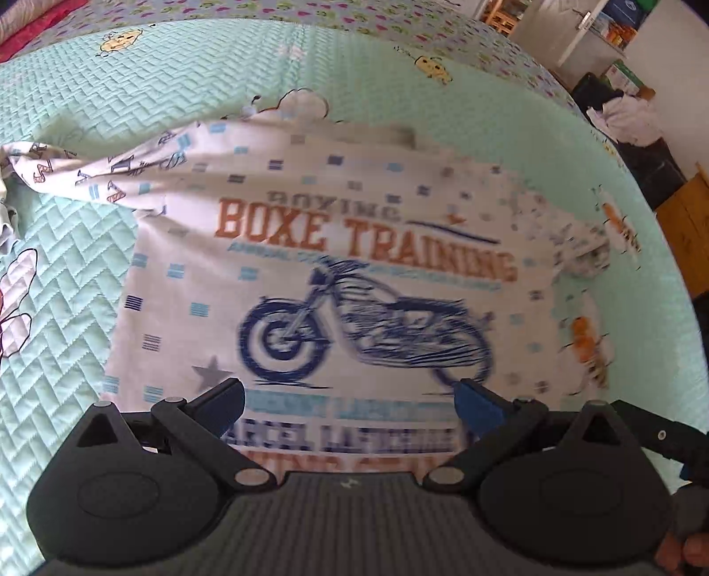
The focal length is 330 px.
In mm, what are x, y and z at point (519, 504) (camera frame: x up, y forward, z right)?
(-38, 46, 31)

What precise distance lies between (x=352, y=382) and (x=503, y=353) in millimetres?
121

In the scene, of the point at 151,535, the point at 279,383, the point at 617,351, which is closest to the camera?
the point at 151,535

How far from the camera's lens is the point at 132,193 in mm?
205

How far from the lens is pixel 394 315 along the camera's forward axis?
21.7cm

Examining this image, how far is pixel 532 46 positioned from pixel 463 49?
205.5 cm

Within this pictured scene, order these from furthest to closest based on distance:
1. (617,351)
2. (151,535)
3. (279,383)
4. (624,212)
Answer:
(624,212), (617,351), (279,383), (151,535)

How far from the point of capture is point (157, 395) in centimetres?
15.9

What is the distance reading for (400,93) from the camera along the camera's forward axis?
0.37 meters

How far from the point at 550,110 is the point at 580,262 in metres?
0.48

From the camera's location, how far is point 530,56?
0.81 meters

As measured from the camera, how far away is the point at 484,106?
427 millimetres

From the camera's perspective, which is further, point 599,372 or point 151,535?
point 599,372

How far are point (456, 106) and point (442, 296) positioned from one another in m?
0.33

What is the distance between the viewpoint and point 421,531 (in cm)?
4.5

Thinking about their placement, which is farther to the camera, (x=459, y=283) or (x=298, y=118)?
(x=298, y=118)

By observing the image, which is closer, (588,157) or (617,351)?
(617,351)

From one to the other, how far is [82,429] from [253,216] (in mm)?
185

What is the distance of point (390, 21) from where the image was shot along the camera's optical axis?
55.6 cm

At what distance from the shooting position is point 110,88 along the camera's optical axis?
25.6cm

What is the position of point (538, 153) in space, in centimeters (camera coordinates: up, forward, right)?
(22.7, 40.8, 29.1)

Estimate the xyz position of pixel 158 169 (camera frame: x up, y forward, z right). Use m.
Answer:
(0.108, 0.221, -0.156)

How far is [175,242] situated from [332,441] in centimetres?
16.3
